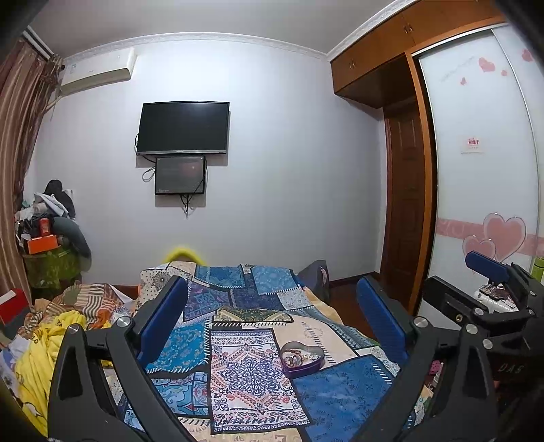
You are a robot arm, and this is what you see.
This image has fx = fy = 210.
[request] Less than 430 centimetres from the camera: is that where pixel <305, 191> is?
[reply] Yes.
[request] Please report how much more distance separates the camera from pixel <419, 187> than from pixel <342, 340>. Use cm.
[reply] ~117 centimetres.
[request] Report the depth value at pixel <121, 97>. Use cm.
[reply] ~121 centimetres.
